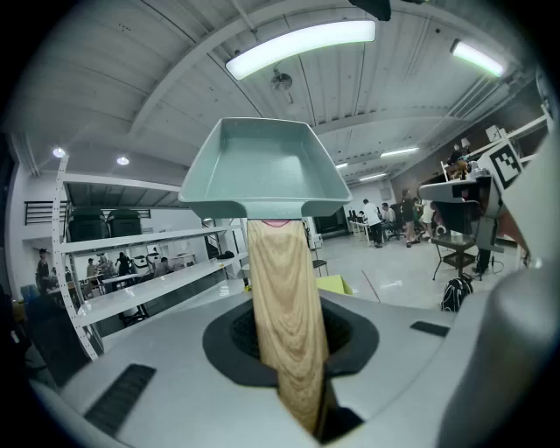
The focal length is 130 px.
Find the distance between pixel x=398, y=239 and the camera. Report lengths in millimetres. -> approx. 3486 mm
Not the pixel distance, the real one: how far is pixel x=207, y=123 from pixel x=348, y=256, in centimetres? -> approx. 431.3 cm
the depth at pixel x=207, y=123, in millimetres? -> approx. 1429 mm
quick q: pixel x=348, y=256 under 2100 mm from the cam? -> no
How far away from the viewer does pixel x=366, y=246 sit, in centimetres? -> approx. 397.0 cm
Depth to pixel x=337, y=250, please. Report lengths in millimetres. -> approx. 4390 mm
